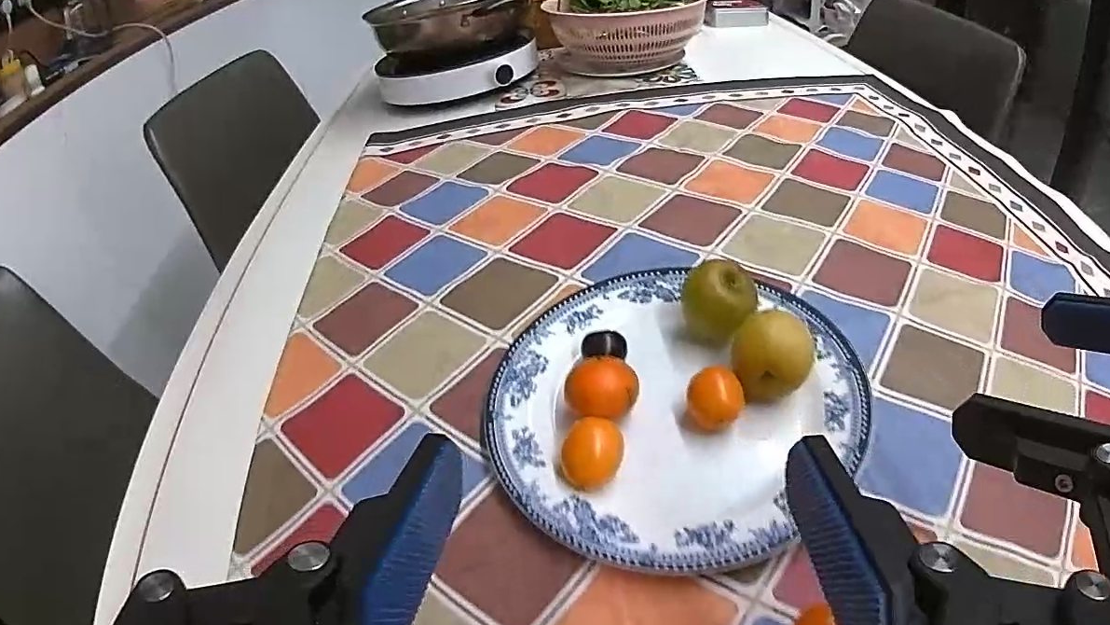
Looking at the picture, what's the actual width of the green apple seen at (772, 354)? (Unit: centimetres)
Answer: 5
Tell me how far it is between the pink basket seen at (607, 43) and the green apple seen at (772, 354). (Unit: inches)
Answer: 22
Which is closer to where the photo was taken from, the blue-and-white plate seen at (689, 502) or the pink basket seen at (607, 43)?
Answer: blue-and-white plate
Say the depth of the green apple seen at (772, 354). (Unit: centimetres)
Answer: 30
